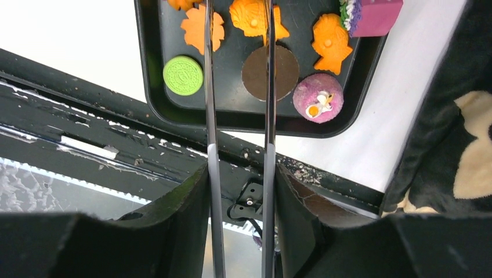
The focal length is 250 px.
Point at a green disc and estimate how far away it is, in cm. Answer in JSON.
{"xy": [183, 75], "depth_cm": 27.6}
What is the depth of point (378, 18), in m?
0.206
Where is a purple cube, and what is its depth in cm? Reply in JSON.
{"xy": [377, 11], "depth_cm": 20.1}
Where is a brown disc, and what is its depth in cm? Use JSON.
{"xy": [284, 72], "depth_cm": 24.9}
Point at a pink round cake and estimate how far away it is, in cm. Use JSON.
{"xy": [317, 97], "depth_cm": 26.4}
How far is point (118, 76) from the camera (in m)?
0.286
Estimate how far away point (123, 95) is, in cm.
30.6
